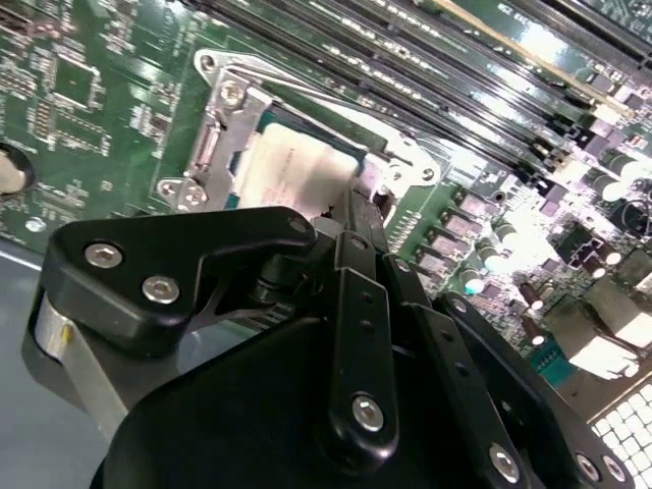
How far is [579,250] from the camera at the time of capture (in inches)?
6.51

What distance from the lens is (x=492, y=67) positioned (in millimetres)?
141

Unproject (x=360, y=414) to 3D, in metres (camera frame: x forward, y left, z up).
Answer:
(0.062, -0.005, -0.026)

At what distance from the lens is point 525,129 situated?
0.489ft

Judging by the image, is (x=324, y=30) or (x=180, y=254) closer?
(x=180, y=254)

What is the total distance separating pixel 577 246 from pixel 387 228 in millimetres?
78

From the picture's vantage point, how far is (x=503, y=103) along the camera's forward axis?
0.479 feet

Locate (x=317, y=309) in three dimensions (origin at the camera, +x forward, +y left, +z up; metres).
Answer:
(0.097, 0.002, -0.016)

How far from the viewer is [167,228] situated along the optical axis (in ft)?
0.281

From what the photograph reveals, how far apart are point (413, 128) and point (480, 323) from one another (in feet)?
0.254

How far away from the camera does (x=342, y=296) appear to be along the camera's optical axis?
0.087 m

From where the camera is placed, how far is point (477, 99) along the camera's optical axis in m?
0.146

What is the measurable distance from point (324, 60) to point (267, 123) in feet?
0.100

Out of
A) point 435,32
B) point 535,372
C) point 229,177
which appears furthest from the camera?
point 229,177

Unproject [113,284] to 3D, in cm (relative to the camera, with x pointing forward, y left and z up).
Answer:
(6.7, 3.5, -0.7)

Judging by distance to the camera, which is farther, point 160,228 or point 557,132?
point 557,132

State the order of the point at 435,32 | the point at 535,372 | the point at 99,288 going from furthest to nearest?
the point at 435,32
the point at 535,372
the point at 99,288

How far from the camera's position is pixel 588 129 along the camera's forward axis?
0.137m

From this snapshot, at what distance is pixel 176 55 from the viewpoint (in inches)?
5.77

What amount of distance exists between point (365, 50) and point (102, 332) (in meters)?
0.120

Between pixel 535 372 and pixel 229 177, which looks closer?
pixel 535 372

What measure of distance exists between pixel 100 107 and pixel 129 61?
0.023 meters

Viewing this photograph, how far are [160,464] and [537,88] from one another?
0.515 feet
